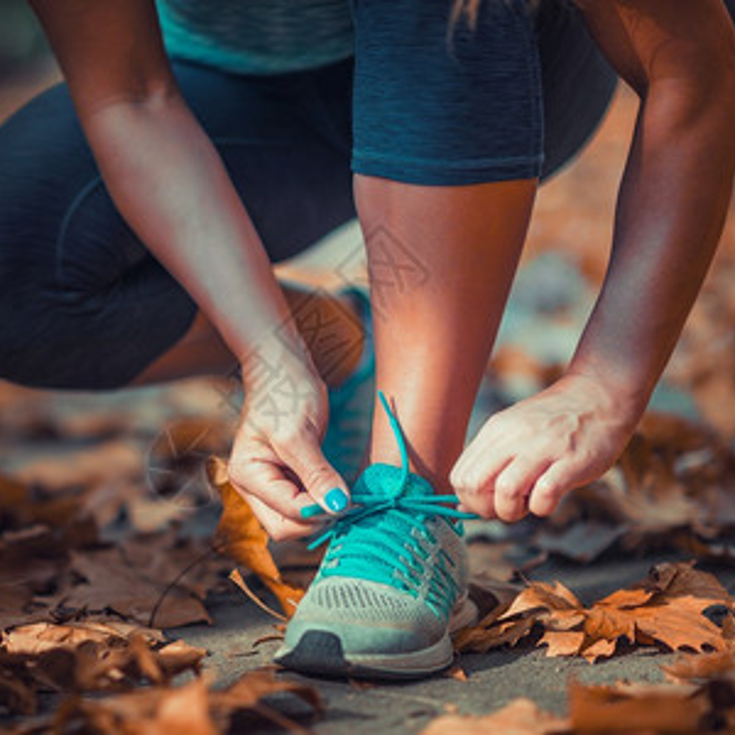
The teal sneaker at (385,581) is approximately 10.2 cm in width.
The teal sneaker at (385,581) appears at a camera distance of 103.7 cm.
